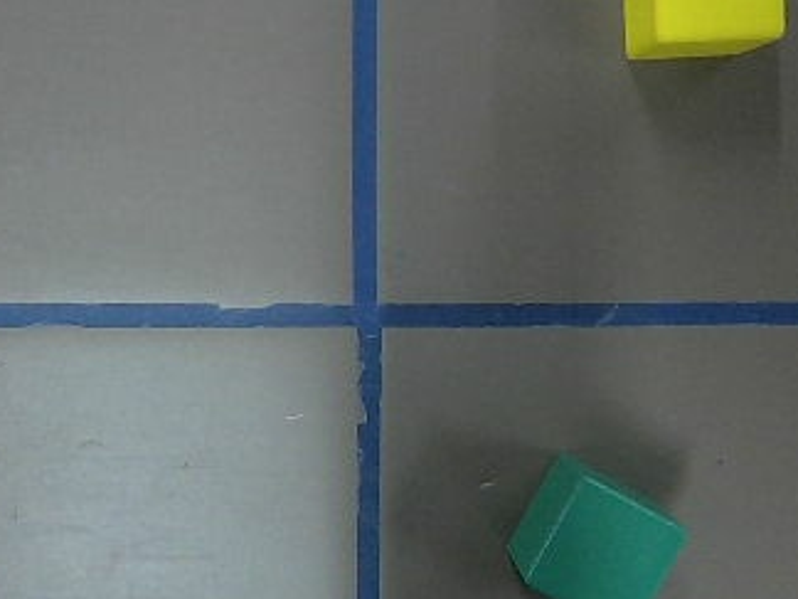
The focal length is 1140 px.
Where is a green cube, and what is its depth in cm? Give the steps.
Position in the image: (599, 543)
Endpoints: (525, 508), (663, 583)
Size in pixels = √((663 - 525)² + (583 - 508)²) = 157 px
Real size ≈ 6.3 cm
Depth = focal length × real size / size in pixels = 1140 × 6.3 / 157 = 45.7 cm
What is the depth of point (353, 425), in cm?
49.2
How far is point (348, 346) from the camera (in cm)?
48.8
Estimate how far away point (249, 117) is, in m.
0.48
